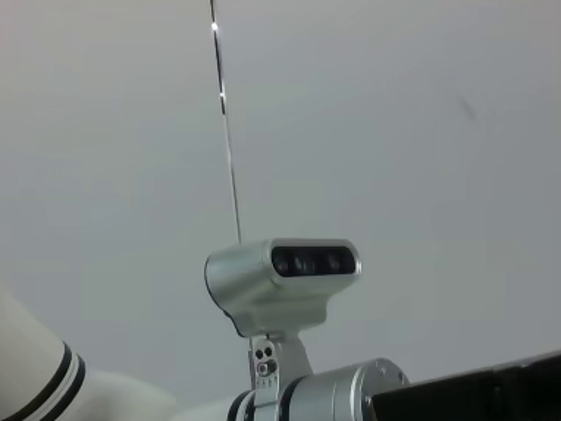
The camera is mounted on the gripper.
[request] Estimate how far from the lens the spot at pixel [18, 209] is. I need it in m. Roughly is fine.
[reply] 0.85 m
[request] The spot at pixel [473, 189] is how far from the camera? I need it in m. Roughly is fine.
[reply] 0.90 m
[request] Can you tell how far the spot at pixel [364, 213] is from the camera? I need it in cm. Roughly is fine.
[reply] 89 cm
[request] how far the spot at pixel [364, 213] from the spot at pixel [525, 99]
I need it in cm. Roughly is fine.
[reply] 20 cm
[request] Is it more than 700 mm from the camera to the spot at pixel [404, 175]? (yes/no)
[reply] yes
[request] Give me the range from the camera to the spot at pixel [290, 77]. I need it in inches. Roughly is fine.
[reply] 35 in
